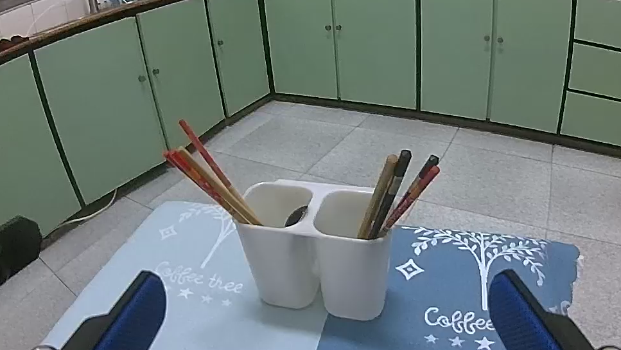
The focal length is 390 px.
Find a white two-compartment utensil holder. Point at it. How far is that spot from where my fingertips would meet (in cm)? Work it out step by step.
Where the fingertips would meet: pixel (331, 274), depth ≈ 12.9 cm
White two-compartment utensil holder: pixel (320, 251), depth ≈ 35.7 cm
Ahead = object depth - fingertip depth = 35.7 - 12.9 = 22.8 cm
Right of the fingertips ≈ -0.8 cm
Down from the fingertips ≈ 4.2 cm
Total distance = sqrt(ahead^2 + right^2 + down^2) = sqrt(22.8^2 + (-0.8)^2 + 4.2^2) = 23.2 cm
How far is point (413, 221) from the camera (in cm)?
134.1
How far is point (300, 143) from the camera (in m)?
1.934
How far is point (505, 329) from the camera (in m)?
0.097
